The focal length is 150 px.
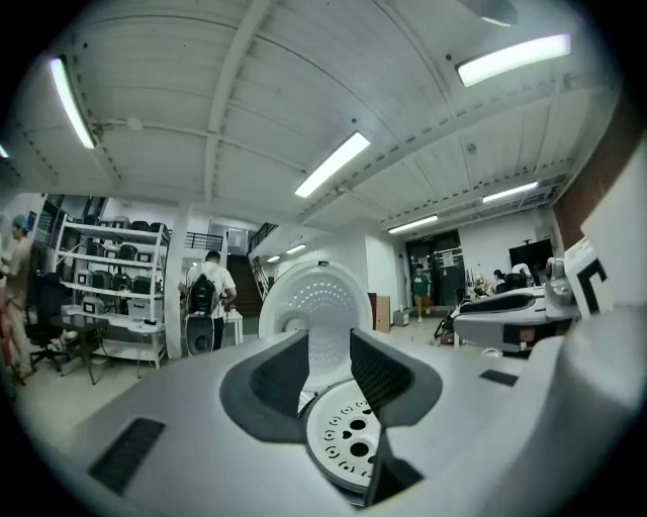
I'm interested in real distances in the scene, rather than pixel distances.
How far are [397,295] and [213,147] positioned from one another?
5.011 metres

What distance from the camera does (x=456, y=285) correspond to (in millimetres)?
3708

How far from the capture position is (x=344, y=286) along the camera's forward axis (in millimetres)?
350

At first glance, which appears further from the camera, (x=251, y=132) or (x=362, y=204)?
(x=362, y=204)

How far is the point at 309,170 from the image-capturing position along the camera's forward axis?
2.095 m

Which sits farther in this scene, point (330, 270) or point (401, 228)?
point (401, 228)

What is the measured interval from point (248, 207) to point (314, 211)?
54.08 inches

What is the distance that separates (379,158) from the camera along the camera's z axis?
73.34 inches

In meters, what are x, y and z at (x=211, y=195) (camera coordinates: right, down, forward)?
(-2.108, -1.119, 2.284)

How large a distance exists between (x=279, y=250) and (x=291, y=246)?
44.1cm

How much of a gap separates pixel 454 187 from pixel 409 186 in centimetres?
98.7

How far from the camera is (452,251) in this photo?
386.8 cm

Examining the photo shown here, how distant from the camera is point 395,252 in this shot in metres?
4.453

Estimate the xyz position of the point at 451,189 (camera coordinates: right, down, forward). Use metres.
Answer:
(2.474, -1.347, 2.407)

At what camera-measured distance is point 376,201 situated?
3.004 m

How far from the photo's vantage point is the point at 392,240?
4463 millimetres

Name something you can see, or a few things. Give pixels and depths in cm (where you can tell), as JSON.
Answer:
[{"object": "open lid", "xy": [317, 303], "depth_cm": 30.5}, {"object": "steamer tray", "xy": [348, 435]}]

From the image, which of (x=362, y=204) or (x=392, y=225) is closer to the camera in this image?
(x=362, y=204)
